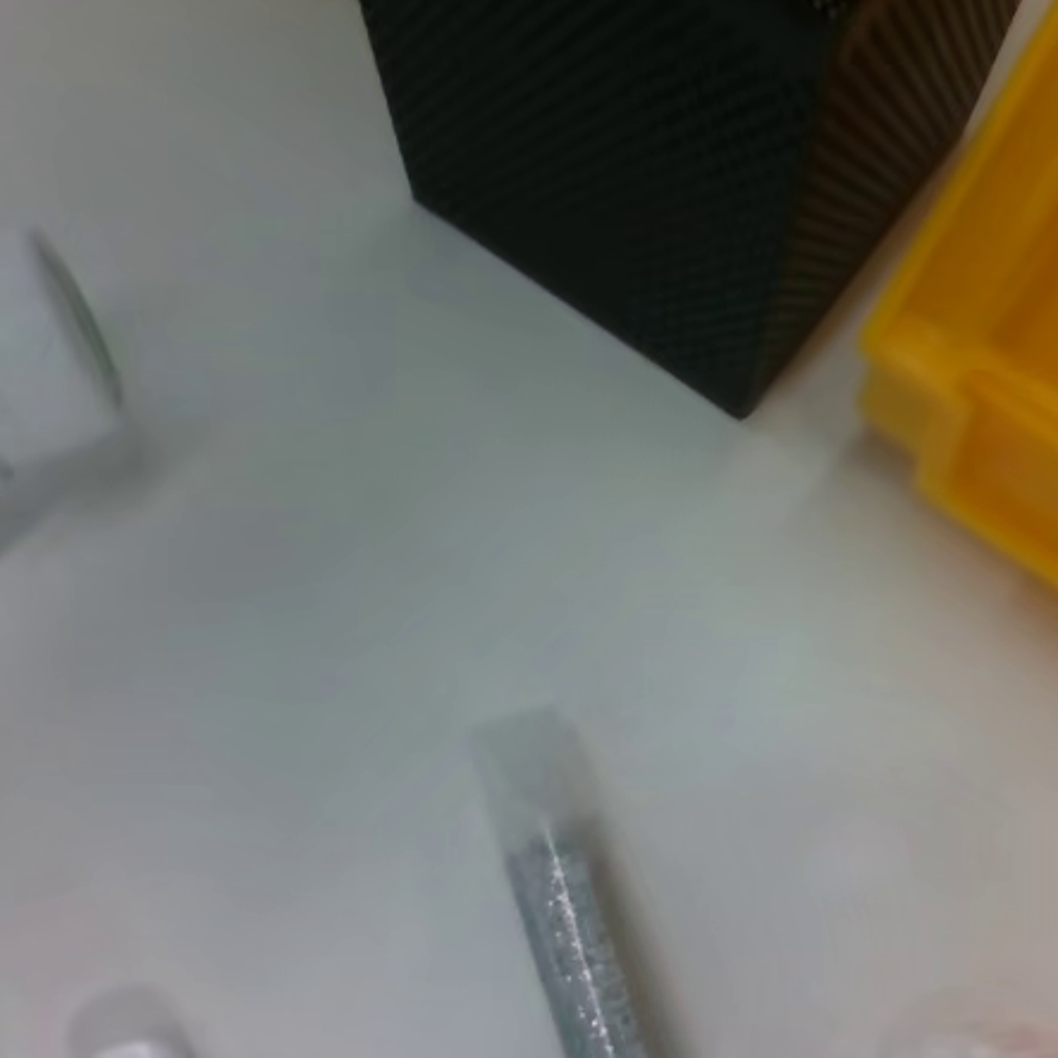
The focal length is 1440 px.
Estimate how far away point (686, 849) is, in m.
0.22
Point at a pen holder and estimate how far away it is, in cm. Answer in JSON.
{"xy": [674, 103], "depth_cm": 16.9}
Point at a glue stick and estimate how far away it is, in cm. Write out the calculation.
Pixel: (567, 913)
Edges: (516, 902), (599, 882)
Span in pixels = √((599 − 516)² + (902 − 882)²) = 85 px
Actual span ≈ 1.3 cm
Distance from the camera = focal length × actual span / span in pixels = 1440 × 1.3 / 85 = 22.0 cm
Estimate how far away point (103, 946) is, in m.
0.21
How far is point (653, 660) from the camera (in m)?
0.23
